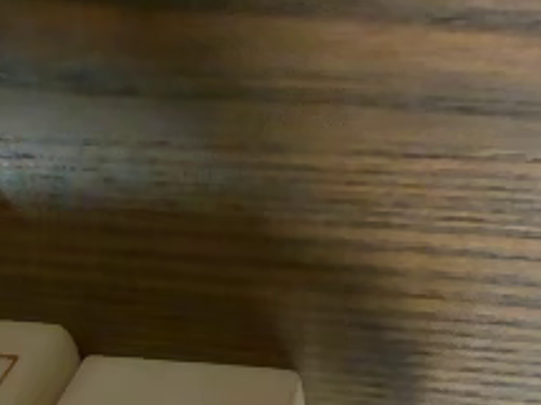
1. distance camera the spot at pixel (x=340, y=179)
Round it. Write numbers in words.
nine centimetres
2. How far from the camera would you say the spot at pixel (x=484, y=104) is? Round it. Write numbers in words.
eight centimetres
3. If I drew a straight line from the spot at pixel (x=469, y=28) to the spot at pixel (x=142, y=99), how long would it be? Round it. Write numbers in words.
four centimetres
